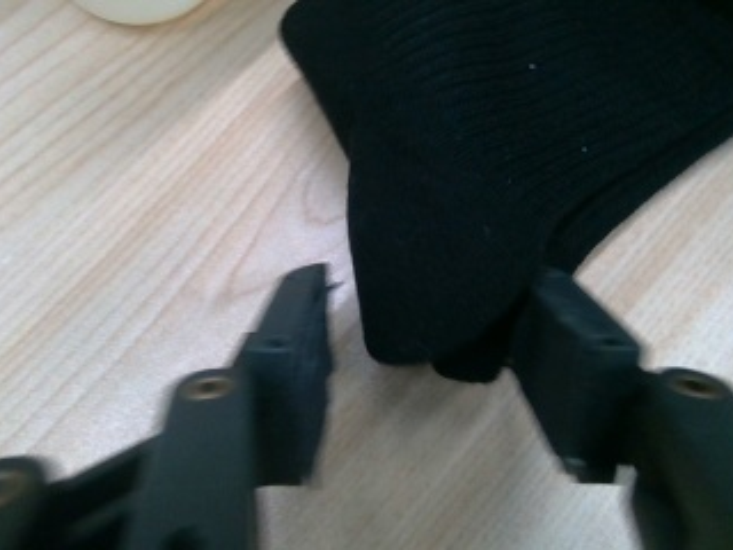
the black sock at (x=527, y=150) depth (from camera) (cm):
10.2
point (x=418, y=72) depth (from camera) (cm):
9.5
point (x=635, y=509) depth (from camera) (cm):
6.9
